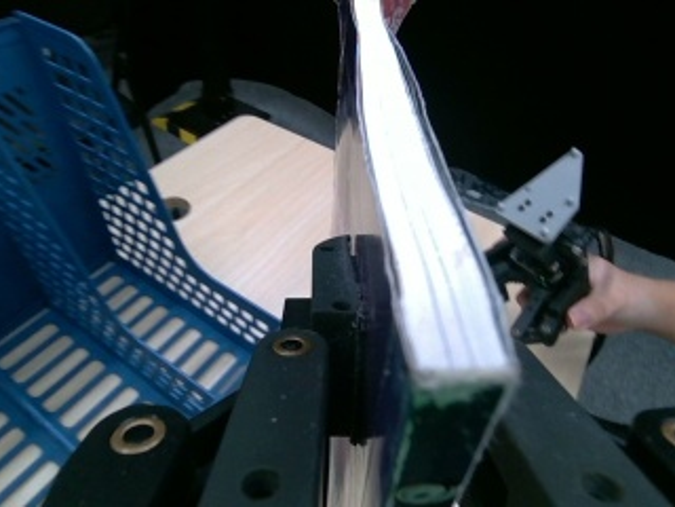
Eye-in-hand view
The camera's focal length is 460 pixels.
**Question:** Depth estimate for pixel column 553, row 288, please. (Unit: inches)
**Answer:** Estimated at 14.8 inches.

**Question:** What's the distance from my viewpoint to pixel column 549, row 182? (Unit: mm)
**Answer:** Looks like 372 millimeters.

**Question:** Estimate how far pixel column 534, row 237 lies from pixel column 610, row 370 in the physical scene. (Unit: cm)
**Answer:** Estimated: 108.6 centimeters.

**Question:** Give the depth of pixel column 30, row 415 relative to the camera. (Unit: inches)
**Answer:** It's about 15.6 inches away.

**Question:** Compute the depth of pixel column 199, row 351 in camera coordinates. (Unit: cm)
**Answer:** Roughly 45.4 centimeters from the viewpoint.

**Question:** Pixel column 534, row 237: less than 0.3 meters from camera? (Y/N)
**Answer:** N

